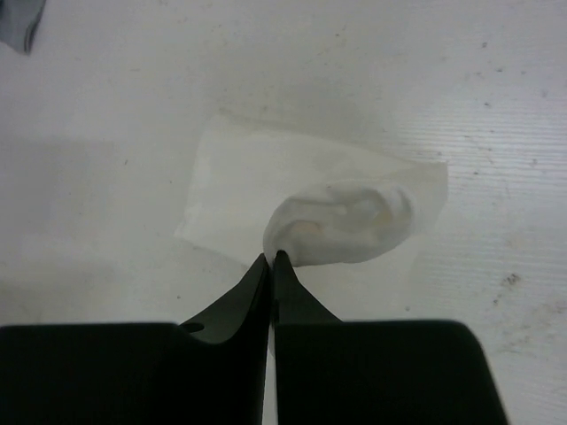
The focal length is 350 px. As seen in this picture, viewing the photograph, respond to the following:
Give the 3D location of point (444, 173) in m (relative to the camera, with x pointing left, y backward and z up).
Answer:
(-0.112, -0.243, 0.029)

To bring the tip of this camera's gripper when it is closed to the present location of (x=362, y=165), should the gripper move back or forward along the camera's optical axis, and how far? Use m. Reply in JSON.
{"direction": "forward", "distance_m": 0.111}

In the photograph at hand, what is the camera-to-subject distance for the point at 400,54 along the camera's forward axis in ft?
0.82

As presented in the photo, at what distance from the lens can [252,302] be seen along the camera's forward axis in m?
0.09

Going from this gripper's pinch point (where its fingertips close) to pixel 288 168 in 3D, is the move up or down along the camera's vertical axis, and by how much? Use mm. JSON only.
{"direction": "up", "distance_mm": 57}

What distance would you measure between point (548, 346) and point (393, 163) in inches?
6.22

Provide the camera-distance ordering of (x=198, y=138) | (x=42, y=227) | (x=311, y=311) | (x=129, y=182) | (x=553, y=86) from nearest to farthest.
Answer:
(x=311, y=311), (x=553, y=86), (x=198, y=138), (x=129, y=182), (x=42, y=227)

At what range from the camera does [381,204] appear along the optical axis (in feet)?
0.78

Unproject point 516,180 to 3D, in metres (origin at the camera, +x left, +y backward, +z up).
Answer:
(-0.154, -0.229, 0.024)

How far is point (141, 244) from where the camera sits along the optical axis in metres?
0.33

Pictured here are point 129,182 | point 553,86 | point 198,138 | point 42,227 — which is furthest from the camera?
point 42,227

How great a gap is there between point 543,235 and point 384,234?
0.333 ft

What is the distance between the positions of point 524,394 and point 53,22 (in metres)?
0.53

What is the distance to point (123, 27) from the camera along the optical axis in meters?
0.33

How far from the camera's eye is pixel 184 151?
1.014 feet

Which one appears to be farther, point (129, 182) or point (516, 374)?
point (129, 182)

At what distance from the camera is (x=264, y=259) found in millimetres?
138

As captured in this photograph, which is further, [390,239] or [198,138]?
[198,138]

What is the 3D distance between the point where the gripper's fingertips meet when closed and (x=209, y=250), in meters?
0.17

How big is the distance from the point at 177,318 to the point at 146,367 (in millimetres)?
308

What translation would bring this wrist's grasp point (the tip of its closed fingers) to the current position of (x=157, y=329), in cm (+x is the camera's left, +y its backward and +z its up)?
(0.7, 11.5, 0.8)

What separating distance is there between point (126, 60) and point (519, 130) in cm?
33.4

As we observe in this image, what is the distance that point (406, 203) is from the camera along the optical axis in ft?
0.81

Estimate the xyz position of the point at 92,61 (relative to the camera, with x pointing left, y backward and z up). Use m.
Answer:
(0.190, -0.341, 0.153)

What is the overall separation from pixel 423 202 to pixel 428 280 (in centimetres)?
5.6

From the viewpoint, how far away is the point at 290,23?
0.28m
